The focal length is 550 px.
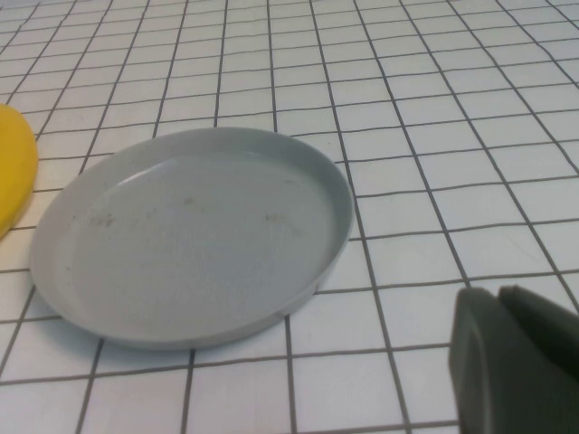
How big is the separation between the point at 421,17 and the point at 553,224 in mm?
319

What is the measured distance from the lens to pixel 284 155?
37.9 cm

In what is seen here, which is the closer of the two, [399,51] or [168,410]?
[168,410]

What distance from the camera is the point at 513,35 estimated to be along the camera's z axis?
0.50 meters

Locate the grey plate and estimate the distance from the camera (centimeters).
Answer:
(191, 235), 33.6 centimeters

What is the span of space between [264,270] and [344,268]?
0.04 meters

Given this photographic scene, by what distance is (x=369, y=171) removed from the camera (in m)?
0.37

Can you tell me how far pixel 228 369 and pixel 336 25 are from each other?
413mm

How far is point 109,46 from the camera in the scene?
0.57m

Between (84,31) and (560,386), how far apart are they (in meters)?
0.65

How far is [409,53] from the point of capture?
1.636 ft

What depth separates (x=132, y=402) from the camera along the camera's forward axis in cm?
25.6

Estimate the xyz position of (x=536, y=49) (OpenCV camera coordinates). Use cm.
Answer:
(21.5, -15.6, 48.0)

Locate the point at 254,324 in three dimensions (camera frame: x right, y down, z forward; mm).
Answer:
(-16, 46, 265)

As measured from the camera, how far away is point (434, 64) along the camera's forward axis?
47.7 centimetres

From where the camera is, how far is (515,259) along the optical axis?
29.8 cm

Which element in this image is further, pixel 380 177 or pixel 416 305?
pixel 380 177

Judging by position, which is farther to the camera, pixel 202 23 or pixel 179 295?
pixel 202 23
